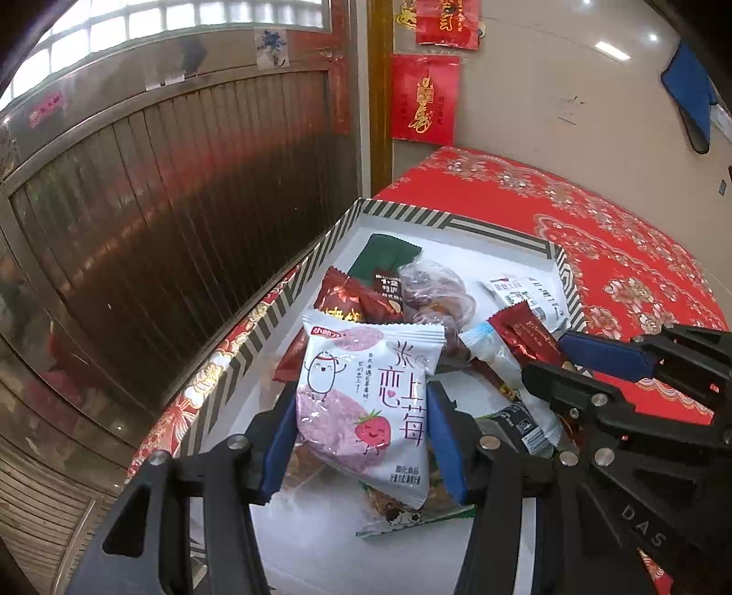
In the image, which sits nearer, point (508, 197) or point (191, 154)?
point (191, 154)

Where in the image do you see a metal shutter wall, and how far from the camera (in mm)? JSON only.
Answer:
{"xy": [183, 206], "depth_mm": 315}

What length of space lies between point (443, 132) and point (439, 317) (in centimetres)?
63.5

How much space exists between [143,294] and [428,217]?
378 mm

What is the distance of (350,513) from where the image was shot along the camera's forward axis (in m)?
0.124

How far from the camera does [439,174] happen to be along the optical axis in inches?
16.94

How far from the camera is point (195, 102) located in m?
0.246

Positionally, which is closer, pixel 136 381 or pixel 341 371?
pixel 341 371

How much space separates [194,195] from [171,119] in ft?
0.405

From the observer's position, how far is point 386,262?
9.68 inches

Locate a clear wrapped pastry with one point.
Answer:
(435, 293)

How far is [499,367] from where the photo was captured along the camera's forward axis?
13.9cm

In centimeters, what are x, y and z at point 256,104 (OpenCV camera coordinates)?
(-16.9, -34.0, 33.6)

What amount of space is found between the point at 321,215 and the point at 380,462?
62.9cm

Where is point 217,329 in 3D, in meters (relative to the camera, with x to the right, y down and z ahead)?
(-0.262, 0.026, 0.463)

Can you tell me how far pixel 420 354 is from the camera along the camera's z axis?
0.117 meters

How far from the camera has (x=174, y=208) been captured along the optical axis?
0.303 meters

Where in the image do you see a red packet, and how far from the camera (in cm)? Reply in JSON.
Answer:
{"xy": [352, 298], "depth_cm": 14.7}

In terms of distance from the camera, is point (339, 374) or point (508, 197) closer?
point (339, 374)

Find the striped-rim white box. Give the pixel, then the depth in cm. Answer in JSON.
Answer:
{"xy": [458, 224], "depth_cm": 26.0}

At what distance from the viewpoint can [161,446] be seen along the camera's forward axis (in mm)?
144
